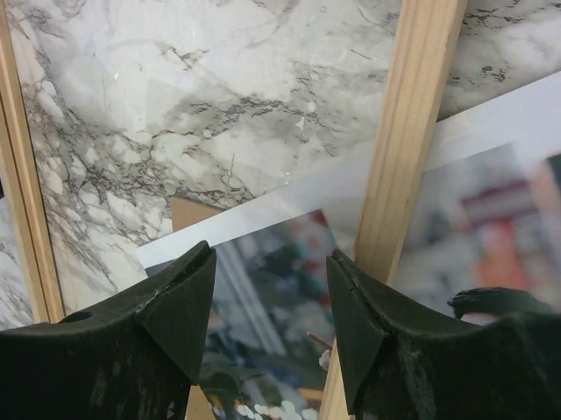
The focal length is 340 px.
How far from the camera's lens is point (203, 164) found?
20.4 cm

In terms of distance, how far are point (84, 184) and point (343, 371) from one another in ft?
0.827

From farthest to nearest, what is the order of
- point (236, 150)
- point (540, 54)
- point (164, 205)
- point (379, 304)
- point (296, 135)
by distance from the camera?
point (164, 205)
point (236, 150)
point (296, 135)
point (540, 54)
point (379, 304)

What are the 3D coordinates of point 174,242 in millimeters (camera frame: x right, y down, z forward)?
(-73, 20, 231)

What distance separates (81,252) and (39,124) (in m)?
0.115

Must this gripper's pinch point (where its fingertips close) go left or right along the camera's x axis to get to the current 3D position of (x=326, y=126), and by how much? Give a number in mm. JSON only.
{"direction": "right", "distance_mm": 26}

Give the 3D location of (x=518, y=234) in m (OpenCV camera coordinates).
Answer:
(0.090, 0.008, 0.129)

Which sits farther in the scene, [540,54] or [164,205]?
[164,205]

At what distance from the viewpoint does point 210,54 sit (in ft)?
0.584

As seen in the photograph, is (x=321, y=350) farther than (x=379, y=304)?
Yes

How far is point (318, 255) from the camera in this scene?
17.6 centimetres

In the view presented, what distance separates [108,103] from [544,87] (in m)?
0.238

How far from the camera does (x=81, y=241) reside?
1.004ft

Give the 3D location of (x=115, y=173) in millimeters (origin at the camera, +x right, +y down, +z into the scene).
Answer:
(-123, -28, 250)

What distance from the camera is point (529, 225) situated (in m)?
0.127

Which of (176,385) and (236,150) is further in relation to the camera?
(236,150)

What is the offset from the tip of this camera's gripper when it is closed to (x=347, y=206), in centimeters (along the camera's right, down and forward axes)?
(3.6, -2.2, 1.1)

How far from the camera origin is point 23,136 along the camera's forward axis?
0.290 meters

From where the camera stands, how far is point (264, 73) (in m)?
0.166

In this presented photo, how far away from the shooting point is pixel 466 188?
0.440ft

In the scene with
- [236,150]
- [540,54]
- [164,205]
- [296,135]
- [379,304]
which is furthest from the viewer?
[164,205]

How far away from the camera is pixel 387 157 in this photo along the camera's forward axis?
0.137m

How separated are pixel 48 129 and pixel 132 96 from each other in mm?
113

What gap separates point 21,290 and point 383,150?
18.71 inches

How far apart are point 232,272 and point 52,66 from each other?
0.202 metres

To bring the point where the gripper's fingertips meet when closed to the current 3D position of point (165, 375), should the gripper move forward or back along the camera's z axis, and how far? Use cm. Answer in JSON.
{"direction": "back", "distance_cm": 5.5}

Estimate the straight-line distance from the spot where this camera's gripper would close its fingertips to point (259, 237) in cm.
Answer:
4.4
